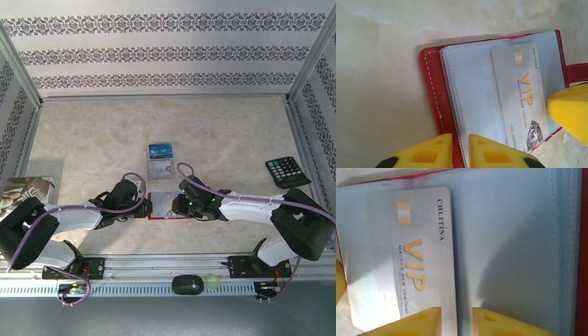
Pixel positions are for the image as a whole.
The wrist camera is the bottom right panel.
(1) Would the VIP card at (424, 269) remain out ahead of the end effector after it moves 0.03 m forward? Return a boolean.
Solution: false
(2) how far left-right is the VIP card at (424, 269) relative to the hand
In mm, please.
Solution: left: 16 mm
